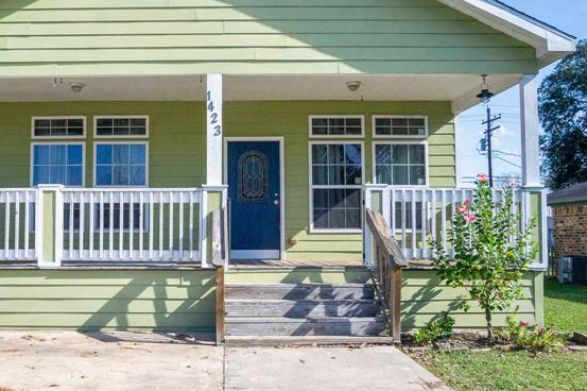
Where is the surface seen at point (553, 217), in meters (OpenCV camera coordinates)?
(7.62, 0.67, 18.87)

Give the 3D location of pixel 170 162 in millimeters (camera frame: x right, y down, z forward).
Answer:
(-1956, -527, 9053)

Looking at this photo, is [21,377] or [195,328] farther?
[195,328]

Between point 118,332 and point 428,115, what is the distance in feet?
19.1

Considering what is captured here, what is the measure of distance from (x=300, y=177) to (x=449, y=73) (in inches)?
107

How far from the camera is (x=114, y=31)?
7.06 m

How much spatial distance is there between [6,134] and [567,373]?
8048mm

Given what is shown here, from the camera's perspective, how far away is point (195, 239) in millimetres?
7373

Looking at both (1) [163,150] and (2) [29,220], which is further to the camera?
(1) [163,150]

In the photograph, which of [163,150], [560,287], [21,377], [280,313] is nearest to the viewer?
[21,377]

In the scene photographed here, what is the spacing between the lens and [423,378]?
5150 millimetres

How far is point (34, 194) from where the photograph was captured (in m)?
6.97

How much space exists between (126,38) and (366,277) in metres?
4.21

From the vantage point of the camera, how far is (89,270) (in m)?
6.75

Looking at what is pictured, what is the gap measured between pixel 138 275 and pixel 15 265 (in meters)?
1.53

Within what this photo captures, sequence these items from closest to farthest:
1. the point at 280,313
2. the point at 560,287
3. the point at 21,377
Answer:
the point at 21,377, the point at 280,313, the point at 560,287

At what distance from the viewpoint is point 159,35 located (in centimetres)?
714

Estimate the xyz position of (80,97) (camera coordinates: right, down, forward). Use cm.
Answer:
(-331, -152, 870)

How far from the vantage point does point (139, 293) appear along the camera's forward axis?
6807 millimetres

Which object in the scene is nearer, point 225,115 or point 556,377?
point 556,377

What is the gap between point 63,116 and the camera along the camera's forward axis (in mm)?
8866

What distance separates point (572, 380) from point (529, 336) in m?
1.47

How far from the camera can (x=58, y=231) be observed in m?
6.73
